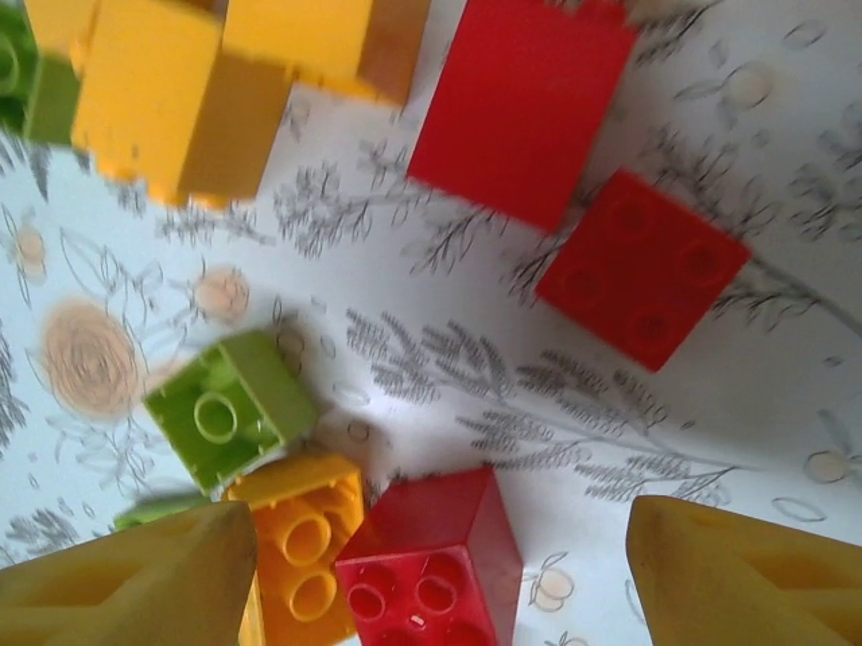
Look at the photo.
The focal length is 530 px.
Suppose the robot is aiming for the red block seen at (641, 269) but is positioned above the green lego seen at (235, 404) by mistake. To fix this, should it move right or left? Right
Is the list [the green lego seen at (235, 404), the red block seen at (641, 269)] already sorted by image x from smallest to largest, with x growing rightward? Yes
